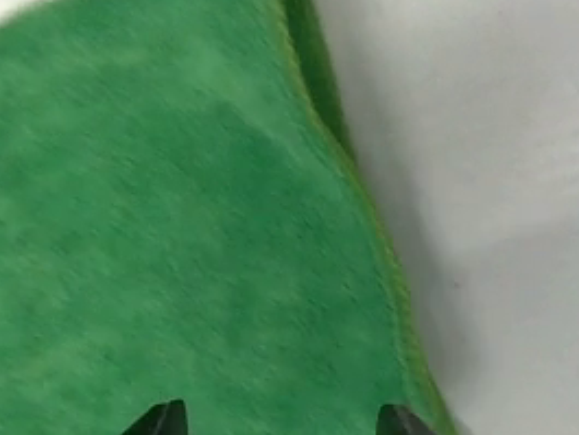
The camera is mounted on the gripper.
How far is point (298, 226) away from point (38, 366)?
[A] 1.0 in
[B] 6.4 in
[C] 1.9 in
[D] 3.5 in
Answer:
D
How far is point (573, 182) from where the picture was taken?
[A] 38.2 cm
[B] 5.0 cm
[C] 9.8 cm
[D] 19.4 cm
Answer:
D
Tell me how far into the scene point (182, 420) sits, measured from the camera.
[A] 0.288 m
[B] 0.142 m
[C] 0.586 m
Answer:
B
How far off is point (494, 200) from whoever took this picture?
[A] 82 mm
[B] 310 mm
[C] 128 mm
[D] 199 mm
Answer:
D
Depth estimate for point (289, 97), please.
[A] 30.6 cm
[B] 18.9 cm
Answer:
B
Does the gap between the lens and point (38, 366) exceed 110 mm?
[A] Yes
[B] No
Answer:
A
